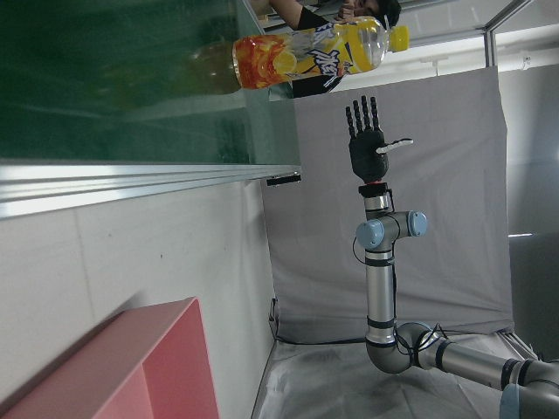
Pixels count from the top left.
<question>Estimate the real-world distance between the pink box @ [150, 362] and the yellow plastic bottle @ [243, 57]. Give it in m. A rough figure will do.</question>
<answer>0.45 m.</answer>
